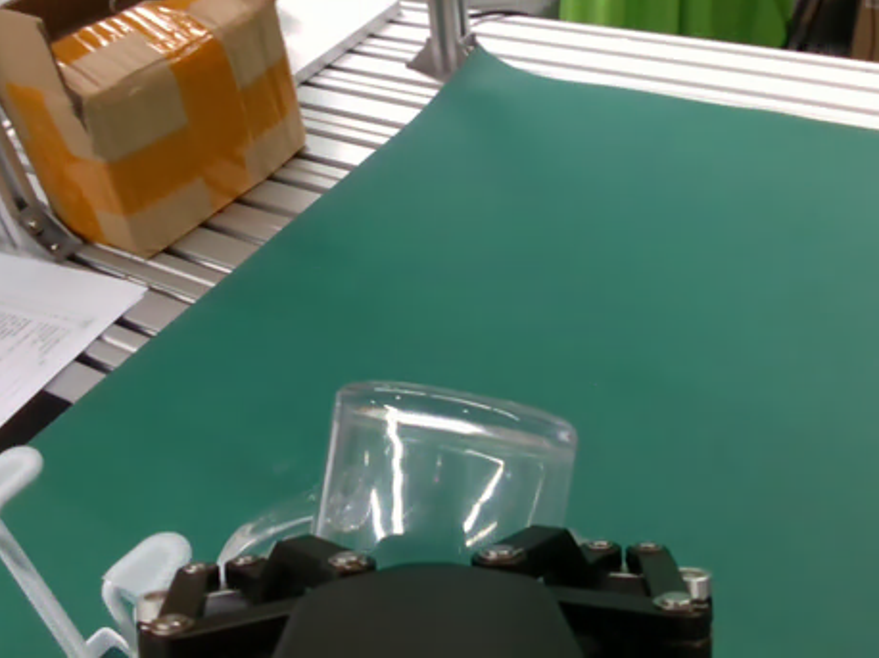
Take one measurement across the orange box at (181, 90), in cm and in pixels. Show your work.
True size: about 21.8 cm
Opposite edges: (20, 139), (287, 59)
Apparent size = sqrt((287 - 20)^2 + (139 - 59)^2) = 279 px
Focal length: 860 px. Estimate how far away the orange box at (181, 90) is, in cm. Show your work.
Depth = focal length * true size / apparent size = 860 * 21.8 / 279 = 67.2 cm
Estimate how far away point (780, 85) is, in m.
0.77
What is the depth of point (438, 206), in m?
0.69
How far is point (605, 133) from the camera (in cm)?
74.6
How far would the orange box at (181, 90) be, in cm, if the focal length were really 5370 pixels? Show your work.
Depth = focal length * true size / apparent size = 5370 * 21.8 / 279 = 419.6 cm
